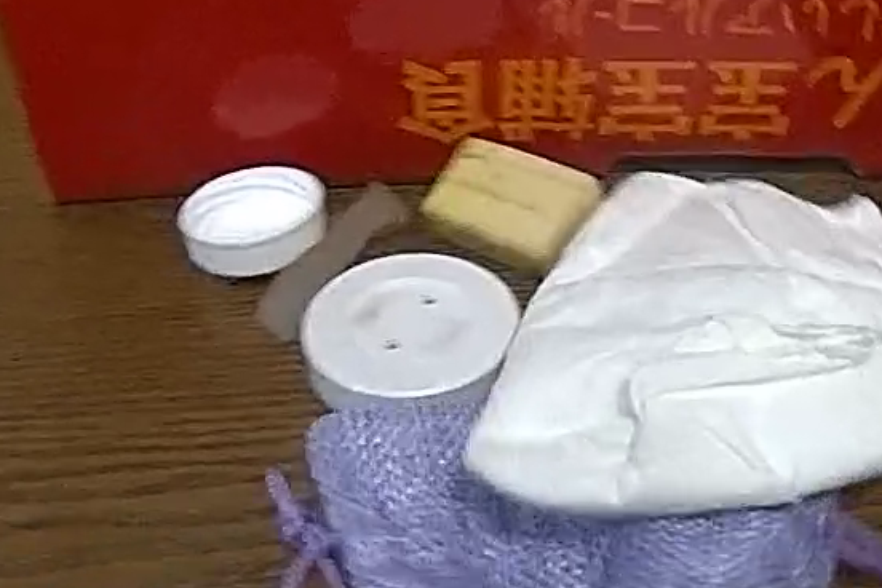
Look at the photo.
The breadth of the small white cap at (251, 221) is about 31 mm.
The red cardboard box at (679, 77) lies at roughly 247 mm from the camera.
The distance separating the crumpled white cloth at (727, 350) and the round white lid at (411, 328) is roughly 63 mm.
